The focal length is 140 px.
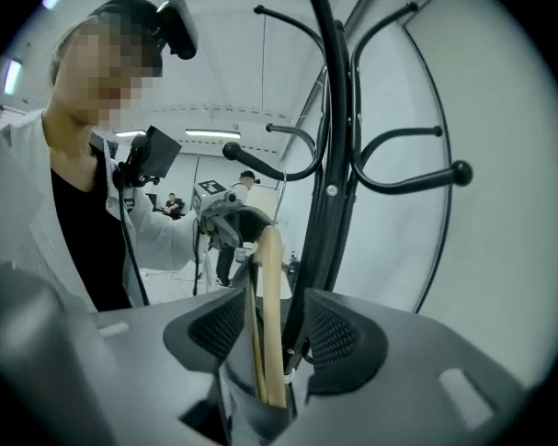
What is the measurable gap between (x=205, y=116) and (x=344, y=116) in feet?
10.075

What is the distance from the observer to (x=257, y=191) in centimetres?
390.7

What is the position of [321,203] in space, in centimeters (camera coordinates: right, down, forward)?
(5.2, -2.4, 16.7)

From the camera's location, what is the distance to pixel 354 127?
137 mm

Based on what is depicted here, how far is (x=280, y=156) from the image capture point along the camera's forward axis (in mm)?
3811

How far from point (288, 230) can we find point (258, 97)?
2.086m

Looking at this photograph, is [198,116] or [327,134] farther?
[198,116]

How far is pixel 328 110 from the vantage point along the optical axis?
0.469ft

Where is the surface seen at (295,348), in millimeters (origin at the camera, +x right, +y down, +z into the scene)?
(29, 211, 187)

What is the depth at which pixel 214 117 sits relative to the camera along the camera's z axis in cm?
205.0

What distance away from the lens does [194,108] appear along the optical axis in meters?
1.938

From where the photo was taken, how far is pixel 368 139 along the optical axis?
560 mm

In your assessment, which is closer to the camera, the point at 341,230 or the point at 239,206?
the point at 341,230

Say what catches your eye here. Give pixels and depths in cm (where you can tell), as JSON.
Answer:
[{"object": "clothing", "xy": [244, 421]}, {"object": "coat rack", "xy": [337, 154], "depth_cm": 14.5}]

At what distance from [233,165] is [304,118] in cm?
297.5

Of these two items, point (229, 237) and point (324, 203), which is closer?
point (324, 203)

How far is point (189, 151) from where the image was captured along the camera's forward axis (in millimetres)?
3866

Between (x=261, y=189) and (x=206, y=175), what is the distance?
2011 mm
